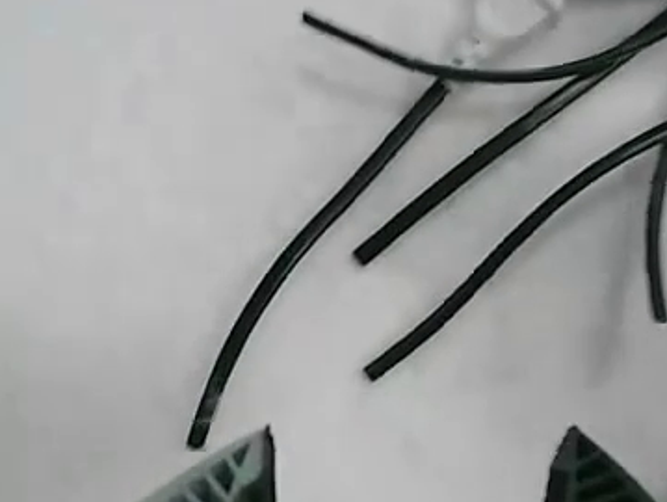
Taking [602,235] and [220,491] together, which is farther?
[602,235]

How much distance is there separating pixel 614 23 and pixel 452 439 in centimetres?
11.5

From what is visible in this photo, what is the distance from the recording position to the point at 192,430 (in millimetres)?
220

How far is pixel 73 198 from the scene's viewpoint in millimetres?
230

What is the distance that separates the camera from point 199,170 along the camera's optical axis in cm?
22.8

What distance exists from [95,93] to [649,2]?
147 millimetres

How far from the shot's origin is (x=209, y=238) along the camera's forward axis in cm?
22.7

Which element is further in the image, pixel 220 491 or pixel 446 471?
pixel 446 471

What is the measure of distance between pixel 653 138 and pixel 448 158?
49 millimetres

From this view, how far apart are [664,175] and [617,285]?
0.096 ft

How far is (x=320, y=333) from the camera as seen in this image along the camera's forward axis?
8.77 inches

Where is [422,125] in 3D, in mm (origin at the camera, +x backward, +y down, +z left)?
(-225, -33, -23)

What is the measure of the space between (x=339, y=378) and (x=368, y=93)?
2.98 inches

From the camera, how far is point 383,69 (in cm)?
22.7

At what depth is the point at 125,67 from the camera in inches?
9.11

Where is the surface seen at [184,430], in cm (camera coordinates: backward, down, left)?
(-22.3, 4.8, 4.0)

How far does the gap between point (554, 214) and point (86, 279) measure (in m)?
0.126

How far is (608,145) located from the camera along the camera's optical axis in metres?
0.221

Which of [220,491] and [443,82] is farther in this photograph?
[443,82]

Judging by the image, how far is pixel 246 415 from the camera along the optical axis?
0.729 ft

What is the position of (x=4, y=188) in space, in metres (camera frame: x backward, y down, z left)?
(-0.232, -0.017, 0.091)
